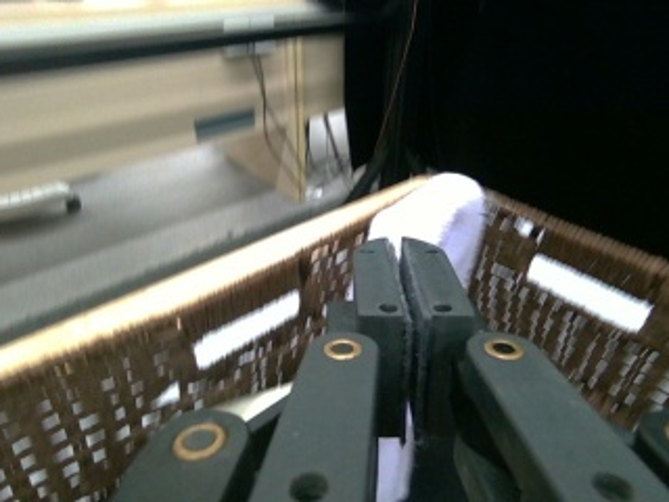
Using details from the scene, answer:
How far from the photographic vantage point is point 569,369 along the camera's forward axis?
1.087 feet

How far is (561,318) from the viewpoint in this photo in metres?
0.323

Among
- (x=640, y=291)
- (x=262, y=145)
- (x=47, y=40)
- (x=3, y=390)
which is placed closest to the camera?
(x=3, y=390)

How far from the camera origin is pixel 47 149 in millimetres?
1226

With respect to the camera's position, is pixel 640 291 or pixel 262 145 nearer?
pixel 640 291

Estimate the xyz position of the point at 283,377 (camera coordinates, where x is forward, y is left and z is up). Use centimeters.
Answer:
(31.7, 3.5, -8.8)

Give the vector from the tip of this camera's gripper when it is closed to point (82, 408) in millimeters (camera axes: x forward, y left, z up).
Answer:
(118, 140, -73)

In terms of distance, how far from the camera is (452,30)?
147.0cm

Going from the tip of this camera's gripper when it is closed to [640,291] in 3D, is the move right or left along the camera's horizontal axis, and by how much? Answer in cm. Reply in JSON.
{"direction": "right", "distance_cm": 17.7}

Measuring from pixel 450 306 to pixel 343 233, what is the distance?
0.230 m

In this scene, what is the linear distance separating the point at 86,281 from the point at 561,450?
1583 mm

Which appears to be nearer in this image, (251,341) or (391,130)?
(251,341)

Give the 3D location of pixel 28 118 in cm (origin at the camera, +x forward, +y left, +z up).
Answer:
(116.8, 78.3, 34.0)

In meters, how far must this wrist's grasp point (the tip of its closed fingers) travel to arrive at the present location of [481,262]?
0.270

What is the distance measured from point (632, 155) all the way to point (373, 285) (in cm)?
131.6

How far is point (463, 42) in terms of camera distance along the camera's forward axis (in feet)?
4.751

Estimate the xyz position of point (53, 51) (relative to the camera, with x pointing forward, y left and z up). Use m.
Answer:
(0.936, 0.577, 0.411)

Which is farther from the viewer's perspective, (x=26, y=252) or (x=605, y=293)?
(x=26, y=252)

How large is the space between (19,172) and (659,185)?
1656 millimetres

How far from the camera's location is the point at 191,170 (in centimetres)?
205.9

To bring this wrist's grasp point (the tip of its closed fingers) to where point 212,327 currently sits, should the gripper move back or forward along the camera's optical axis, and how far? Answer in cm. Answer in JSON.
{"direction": "forward", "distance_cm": 15.2}

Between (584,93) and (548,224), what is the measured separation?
3.606ft

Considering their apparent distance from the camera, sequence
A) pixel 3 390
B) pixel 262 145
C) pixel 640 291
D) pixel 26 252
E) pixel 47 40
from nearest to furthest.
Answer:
pixel 3 390 → pixel 640 291 → pixel 47 40 → pixel 26 252 → pixel 262 145

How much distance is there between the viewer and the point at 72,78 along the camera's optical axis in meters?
1.187

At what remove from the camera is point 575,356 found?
0.324 meters

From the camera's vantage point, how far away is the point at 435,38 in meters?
1.485

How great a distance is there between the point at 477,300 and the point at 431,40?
4.329 ft
